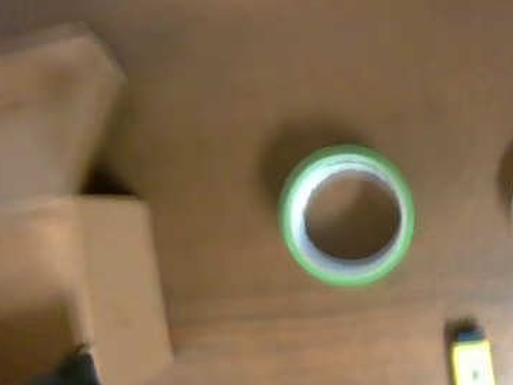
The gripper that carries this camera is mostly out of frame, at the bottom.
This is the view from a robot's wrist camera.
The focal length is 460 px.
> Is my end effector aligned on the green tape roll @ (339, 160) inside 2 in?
yes
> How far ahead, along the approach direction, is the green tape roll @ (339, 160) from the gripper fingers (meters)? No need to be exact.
approximately 0.24 m
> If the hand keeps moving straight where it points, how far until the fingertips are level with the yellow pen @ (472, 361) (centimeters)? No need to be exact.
approximately 19 cm
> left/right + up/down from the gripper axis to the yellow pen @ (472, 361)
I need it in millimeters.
112 mm to the right / 172 mm down
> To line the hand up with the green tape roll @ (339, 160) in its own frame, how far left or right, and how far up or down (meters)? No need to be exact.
0.01 m to the right / 0.04 m down
